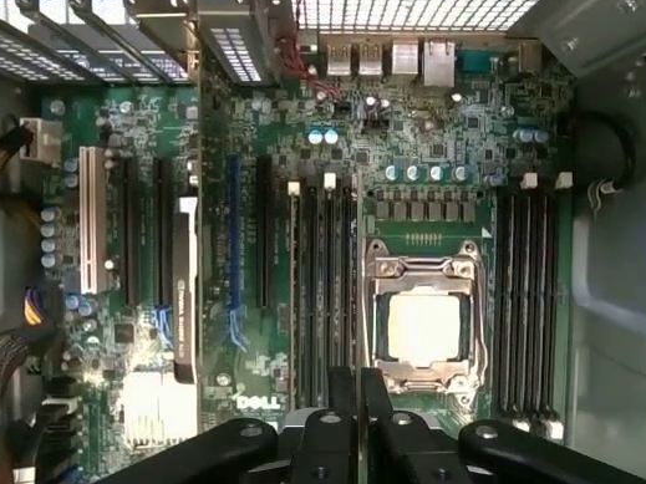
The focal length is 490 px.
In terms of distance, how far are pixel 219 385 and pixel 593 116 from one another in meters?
0.27

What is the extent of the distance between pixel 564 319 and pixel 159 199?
255 mm

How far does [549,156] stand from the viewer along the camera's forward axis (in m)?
0.29

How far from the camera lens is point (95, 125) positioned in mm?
290

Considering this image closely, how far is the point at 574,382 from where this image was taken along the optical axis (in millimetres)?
299

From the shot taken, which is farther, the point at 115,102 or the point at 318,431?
the point at 115,102

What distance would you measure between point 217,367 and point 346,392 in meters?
0.19

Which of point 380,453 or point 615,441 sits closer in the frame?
point 380,453

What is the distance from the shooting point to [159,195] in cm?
28.7

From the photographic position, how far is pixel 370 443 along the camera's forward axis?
115 millimetres

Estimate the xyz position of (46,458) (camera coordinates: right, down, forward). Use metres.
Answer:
(-0.159, 0.124, 0.279)

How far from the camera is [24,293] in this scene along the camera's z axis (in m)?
0.29

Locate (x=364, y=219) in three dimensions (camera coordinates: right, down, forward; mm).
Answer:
(25, -14, 296)

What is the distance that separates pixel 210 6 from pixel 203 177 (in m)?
0.07

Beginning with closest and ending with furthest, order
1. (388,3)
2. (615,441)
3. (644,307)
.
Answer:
(388,3) → (644,307) → (615,441)

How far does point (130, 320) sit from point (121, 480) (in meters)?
0.23

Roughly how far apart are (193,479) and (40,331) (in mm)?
193

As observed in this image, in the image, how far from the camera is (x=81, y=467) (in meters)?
0.30

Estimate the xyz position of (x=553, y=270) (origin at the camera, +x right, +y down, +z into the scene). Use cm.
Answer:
(13.9, 1.7, 29.7)

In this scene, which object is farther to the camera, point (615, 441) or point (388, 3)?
point (615, 441)

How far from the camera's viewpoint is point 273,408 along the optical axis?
0.30 meters

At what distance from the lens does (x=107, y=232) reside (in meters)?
0.29

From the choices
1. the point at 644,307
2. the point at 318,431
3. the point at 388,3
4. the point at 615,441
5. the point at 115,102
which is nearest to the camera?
the point at 318,431
